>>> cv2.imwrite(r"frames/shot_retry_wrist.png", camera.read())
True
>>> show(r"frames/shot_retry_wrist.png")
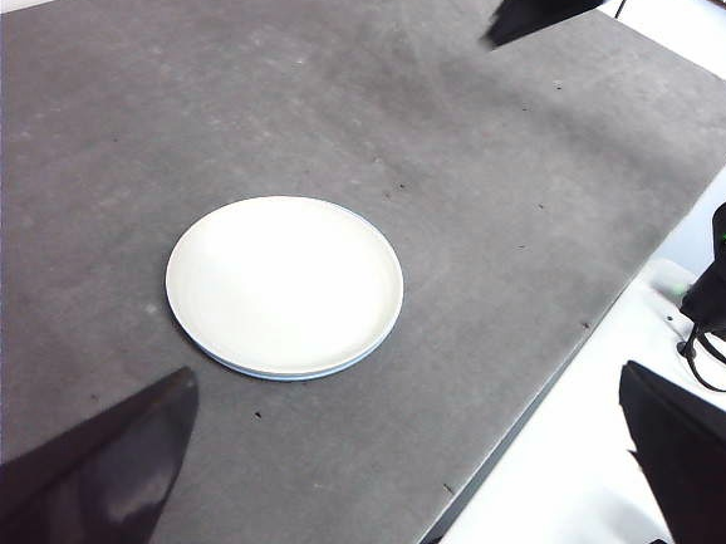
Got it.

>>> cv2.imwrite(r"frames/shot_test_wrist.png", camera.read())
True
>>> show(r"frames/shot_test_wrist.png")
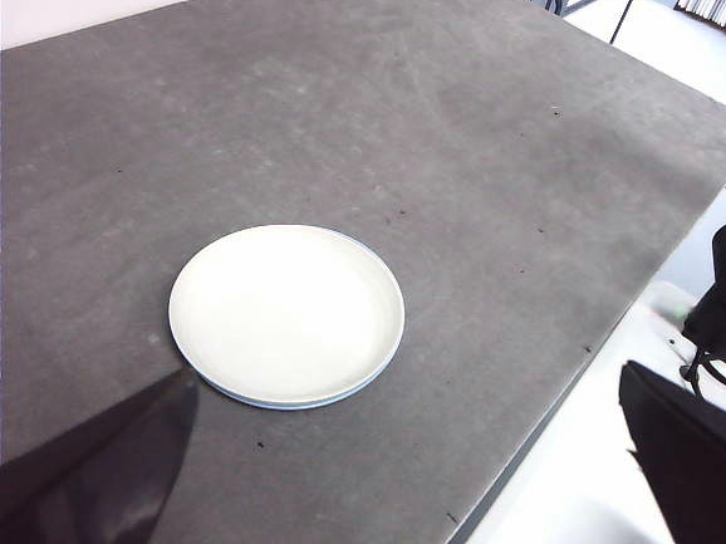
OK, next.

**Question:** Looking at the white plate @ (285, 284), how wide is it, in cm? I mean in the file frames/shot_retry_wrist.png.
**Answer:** Best guess: 20.9 centimetres.

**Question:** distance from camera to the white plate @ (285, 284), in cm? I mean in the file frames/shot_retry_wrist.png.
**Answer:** 53.4 centimetres, roughly.

